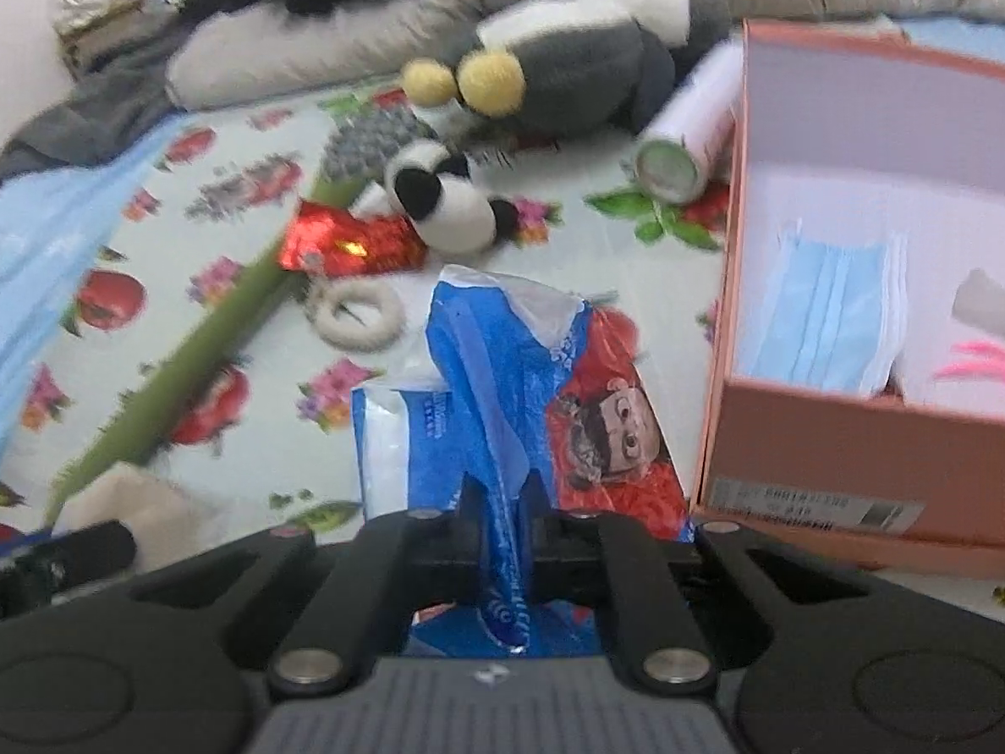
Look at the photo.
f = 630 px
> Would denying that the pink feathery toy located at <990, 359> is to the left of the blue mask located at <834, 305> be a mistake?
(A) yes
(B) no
B
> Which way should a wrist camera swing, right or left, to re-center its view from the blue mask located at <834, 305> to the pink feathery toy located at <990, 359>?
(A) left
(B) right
B
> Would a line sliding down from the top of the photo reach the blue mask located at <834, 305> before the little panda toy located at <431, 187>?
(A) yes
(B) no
B
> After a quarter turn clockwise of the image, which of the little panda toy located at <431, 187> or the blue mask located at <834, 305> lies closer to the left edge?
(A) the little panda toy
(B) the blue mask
B
